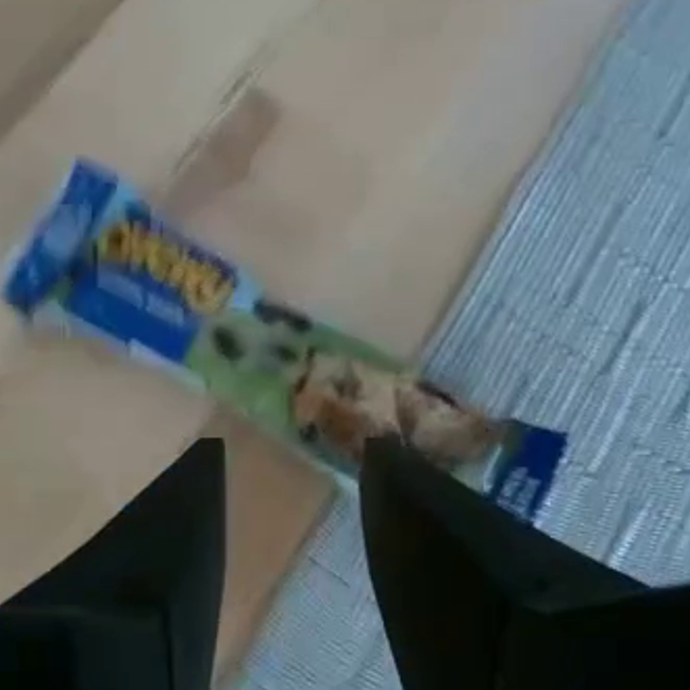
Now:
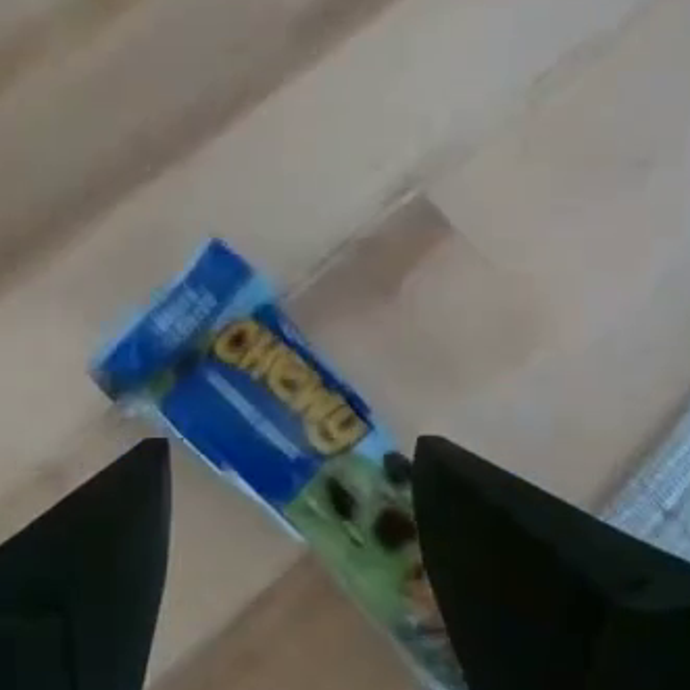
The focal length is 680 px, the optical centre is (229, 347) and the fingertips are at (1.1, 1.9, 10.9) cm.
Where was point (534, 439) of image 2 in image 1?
[377, 270]
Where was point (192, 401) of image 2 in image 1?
[91, 296]
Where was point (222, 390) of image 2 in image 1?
[112, 282]
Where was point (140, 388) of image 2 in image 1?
[46, 297]
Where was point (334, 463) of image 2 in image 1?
[214, 318]
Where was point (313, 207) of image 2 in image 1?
[163, 114]
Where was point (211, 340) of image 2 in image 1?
[94, 244]
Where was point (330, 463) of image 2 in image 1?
[211, 318]
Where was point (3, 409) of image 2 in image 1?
out of view
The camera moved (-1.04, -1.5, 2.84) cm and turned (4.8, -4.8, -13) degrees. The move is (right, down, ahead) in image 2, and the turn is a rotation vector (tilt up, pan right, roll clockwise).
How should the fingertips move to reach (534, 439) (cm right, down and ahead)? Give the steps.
Match in image 1: (377, 270)
Lens distortion: small
With the camera's turn undone = (377, 270) rotated by (-4.8, 4.8, 13) degrees = (444, 368)
Disparity in x = 444 - 534 = -90 px
Pixels from centre = 444 - 229 = 215 px
Depth = (focal length × move right - pixels from centre × move ahead) / disparity = (680 × (-1.04) - 215 × 2.84) / (-90) = (-707.2 - 610.6) / (-90) = -1317.8 / (-90) = 14.6 cm
Right of the camera = (x - centre x) × depth / focal length = (534 - 229) × 14.6 / 680 = 6.5 cm
Down from the camera = (y - centre y) × depth / focal length = (439 - 347) × 14.6 / 680 = 2.0 cm
Offset = (right, down, depth) - fingertips = (6.5, 2.0, 14.6) - (1.1, 1.9, 10.9) = (5.4, 0.1, 3.7) cm
Would closing now pinch that exact spot? no
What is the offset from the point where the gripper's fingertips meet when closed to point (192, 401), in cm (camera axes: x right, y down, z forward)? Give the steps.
Match in image 1: (91, 296)
Lens distortion: small
With the camera's turn undone = (91, 296) rotated by (-4.8, 4.8, 13) degrees = (158, 330)
Disparity in y = 330 - 401 = -71 px
Pixels from centre = 330 - 347 = -17 px
Depth = (focal length × move down - pixels from centre × move ahead) / disparity = (680 × (-1.5) - (-17) × 2.84) / (-71) = (-1020 - (-48.28)) / (-71) = -971.72 / (-71) = 13.7 cm
Right of the camera = (x - centre x) × depth / focal length = (192 - 229) × 13.7 / 680 = -0.7 cm
Down from the camera = (y - centre y) × depth / focal length = (401 - 347) × 13.7 / 680 = 1.1 cm
Offset = (right, down, depth) - fingertips = (-0.7, 1.1, 13.7) - (1.1, 1.9, 10.9) = (-1.8, -0.8, 2.8) cm
Would closing now pinch that exact spot? no
